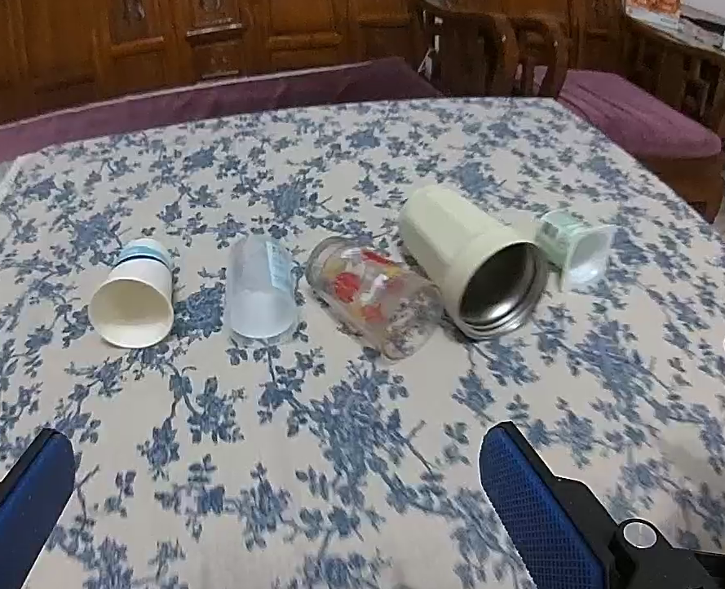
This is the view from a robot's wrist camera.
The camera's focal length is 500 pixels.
* **estimated depth of the spot at <239, 414>:** 344 mm.
* **the spot at <36, 118> z-depth:** 1118 mm.
* **depth at the spot at <473, 445>:** 334 mm.
* **the spot at <401, 136> range from camera:** 700 mm.
* **distance from camera to the spot at <585, 352>:** 401 mm.
* **lens-to-spot at <464, 575> distance:** 263 mm.
* **est. distance the spot at <473, 445> to the spot at <36, 118>:** 1384 mm.
* **depth at the spot at <119, 197>:** 566 mm.
